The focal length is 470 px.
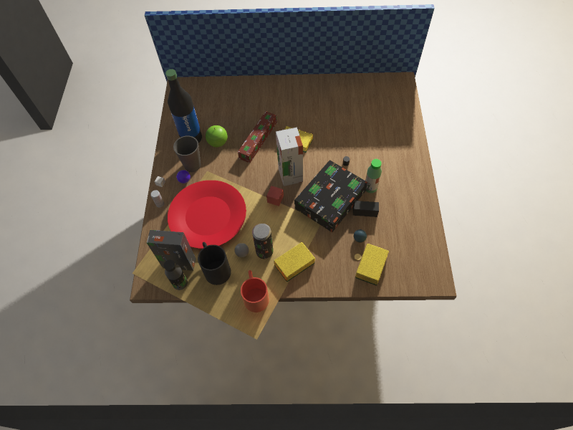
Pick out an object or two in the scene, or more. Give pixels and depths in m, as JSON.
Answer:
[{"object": "sponge", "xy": [372, 264], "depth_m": 1.355}, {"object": "bottle", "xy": [182, 108], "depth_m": 1.476}, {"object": "cylinder", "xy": [157, 198], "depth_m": 1.470}, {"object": "ball", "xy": [183, 176], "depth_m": 1.525}]

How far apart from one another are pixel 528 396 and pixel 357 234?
112.3 centimetres

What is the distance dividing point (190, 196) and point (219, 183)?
0.332 feet

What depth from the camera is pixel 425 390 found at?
6.268 feet

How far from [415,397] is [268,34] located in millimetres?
1509

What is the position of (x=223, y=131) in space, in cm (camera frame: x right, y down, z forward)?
(-21.4, -28.2, 158.8)

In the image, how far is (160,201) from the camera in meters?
1.489

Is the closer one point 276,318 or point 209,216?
point 209,216

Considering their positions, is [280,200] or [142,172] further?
[142,172]

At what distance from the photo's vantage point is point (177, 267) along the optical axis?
4.230 feet

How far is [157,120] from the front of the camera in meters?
2.668

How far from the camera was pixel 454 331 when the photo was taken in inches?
79.76

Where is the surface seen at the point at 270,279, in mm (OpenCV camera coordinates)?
(-47, 191, 1380)

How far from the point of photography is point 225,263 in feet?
4.275

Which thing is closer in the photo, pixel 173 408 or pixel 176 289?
pixel 173 408

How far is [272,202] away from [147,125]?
4.736ft

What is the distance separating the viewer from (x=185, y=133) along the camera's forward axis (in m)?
1.578

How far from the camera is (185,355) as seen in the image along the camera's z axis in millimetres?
2007
